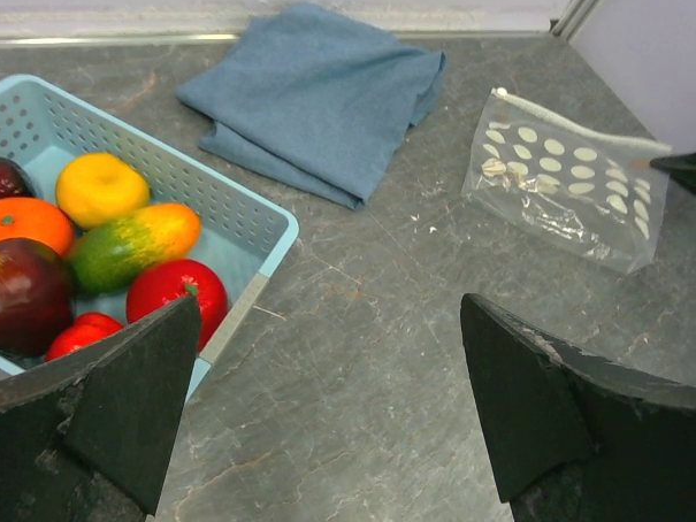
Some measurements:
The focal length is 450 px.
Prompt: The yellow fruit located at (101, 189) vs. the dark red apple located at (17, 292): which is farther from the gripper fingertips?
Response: yellow fruit

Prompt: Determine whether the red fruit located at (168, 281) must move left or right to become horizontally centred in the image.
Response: right

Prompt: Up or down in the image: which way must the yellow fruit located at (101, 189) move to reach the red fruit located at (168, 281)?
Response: down

